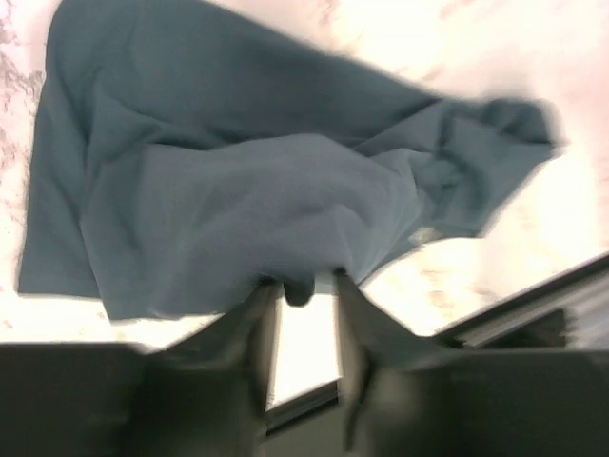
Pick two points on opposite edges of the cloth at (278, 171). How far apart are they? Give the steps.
Physical size ~ 45.9 cm
Edge pixels: (33, 146), (508, 196)
Apparent size = sqrt((508 - 33)**2 + (196 - 146)**2) = 478 px
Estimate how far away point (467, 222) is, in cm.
42.1
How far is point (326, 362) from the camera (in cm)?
41.7
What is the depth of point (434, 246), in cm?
43.0
